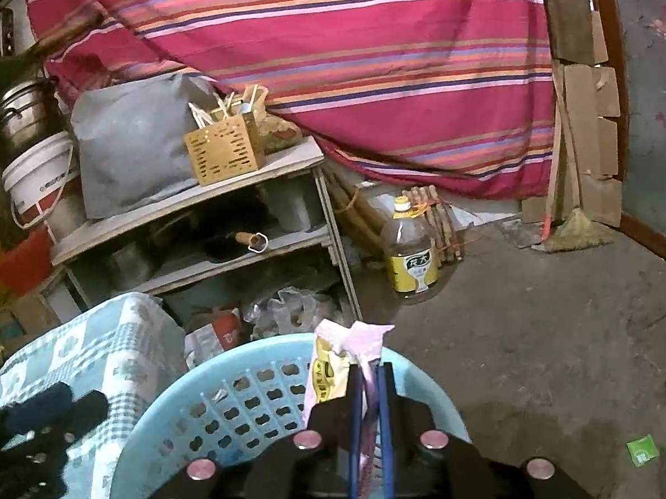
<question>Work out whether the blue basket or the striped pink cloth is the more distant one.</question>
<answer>The striped pink cloth</answer>
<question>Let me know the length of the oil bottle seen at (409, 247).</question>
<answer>30.7 centimeters</answer>
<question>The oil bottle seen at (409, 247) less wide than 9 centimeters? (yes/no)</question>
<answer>No</answer>
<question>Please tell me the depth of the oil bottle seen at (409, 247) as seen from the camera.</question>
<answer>103.6 centimeters</answer>
